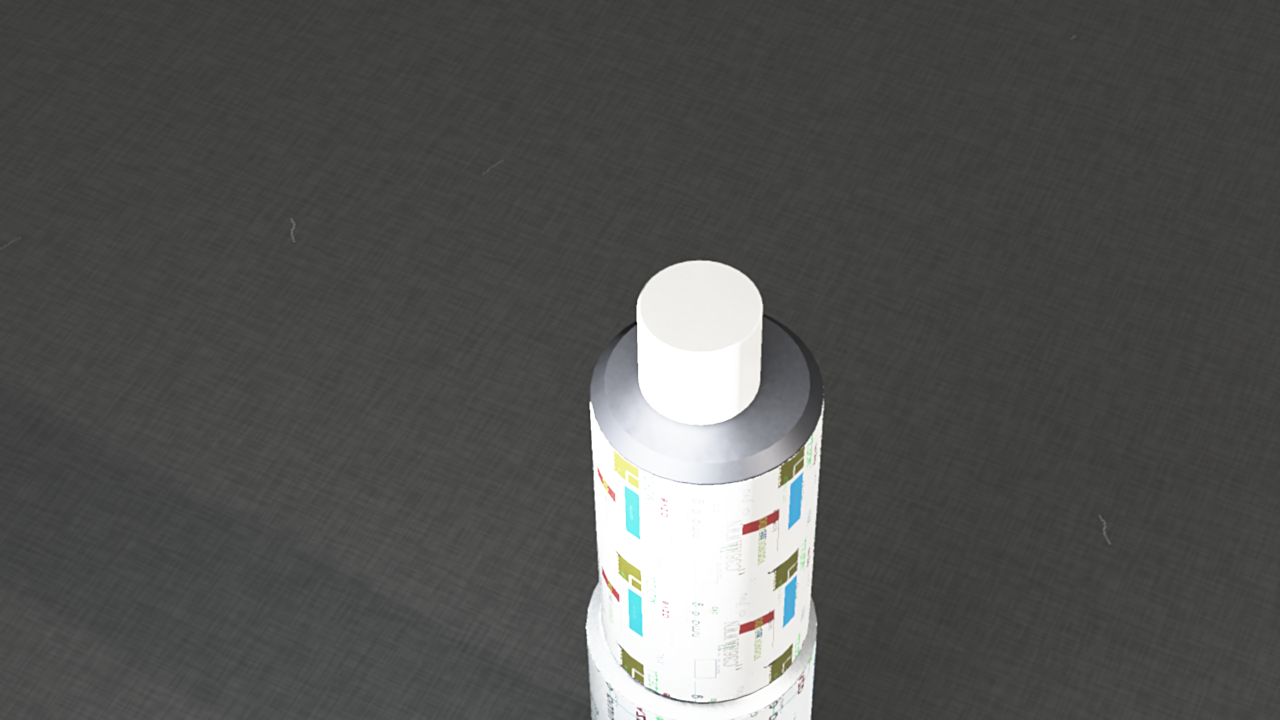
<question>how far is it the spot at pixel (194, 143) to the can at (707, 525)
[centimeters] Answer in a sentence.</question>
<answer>It comes to 56.3 centimetres.</answer>
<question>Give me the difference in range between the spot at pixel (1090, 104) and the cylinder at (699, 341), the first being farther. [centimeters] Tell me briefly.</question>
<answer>Close to 52.6 centimetres.</answer>
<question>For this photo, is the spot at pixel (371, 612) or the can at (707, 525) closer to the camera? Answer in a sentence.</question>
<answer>The can at (707, 525) is closer.</answer>
